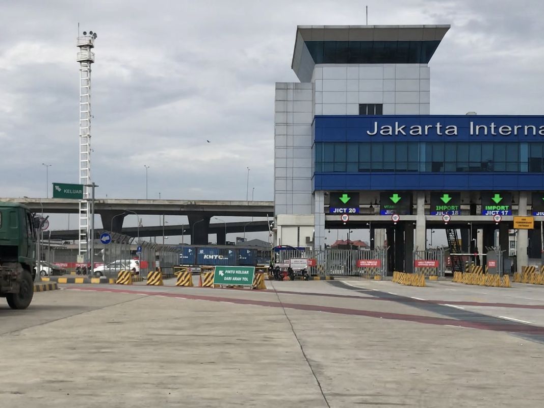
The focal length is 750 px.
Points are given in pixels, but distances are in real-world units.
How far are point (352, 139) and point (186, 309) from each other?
52489mm

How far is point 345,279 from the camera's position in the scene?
205 ft

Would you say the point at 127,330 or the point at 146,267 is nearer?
the point at 127,330

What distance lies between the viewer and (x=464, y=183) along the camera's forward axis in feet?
236

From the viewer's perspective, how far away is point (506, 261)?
6844 cm

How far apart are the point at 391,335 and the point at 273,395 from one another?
744cm

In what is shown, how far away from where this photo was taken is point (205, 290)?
36.3 meters

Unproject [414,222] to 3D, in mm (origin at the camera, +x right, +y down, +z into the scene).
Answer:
(14035, 1786, 74026)

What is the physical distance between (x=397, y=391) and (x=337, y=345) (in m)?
4.81

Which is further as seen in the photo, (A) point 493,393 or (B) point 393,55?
(B) point 393,55

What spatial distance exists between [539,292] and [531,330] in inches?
939

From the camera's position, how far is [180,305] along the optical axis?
24.2 metres

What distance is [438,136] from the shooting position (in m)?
72.6

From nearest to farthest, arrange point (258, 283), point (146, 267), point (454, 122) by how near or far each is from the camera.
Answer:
point (258, 283)
point (146, 267)
point (454, 122)

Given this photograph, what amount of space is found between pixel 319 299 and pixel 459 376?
20.2 meters

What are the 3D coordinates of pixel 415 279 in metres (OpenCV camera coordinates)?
(9.20, 4.81, 47.99)

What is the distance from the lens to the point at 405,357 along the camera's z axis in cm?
1178

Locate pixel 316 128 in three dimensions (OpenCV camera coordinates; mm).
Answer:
(4387, -7400, 73453)

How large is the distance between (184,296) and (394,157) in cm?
4593

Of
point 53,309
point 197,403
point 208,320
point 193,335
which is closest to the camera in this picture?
point 197,403

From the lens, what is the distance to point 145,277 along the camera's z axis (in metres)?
55.8

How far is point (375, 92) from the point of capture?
78752 mm

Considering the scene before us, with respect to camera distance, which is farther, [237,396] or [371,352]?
[371,352]
